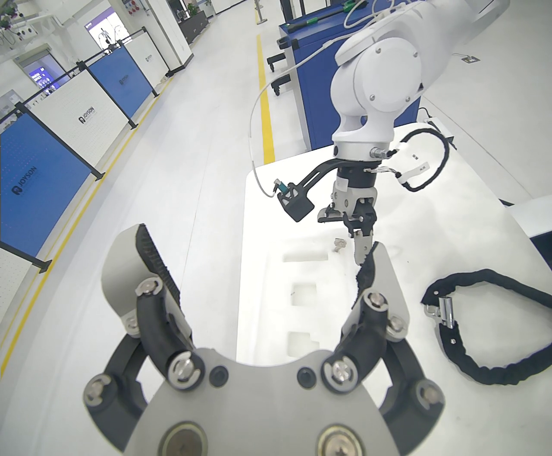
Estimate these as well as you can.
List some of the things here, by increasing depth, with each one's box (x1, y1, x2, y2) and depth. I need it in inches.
small metal part: [317, 425, 363, 456], 1.7 in
small metal part: [158, 422, 207, 456], 1.7 in
small metal part: [167, 352, 201, 390], 2.1 in
small metal part: [323, 356, 358, 393], 2.2 in
small metal part: [209, 365, 229, 388], 2.2 in
small metal part: [83, 374, 112, 407], 2.2 in
small metal part: [297, 367, 317, 389], 2.2 in
small metal part: [416, 379, 445, 410], 2.3 in
small metal part: [135, 277, 163, 296], 3.4 in
small metal part: [439, 296, 455, 329], 12.2 in
small metal part: [333, 238, 347, 252], 16.9 in
blue tool cabinet: [278, 0, 419, 150], 38.9 in
white barrier panel: [31, 71, 128, 166], 109.3 in
blue barrier panel: [89, 47, 152, 117], 136.4 in
white barrier panel: [124, 33, 169, 88], 160.5 in

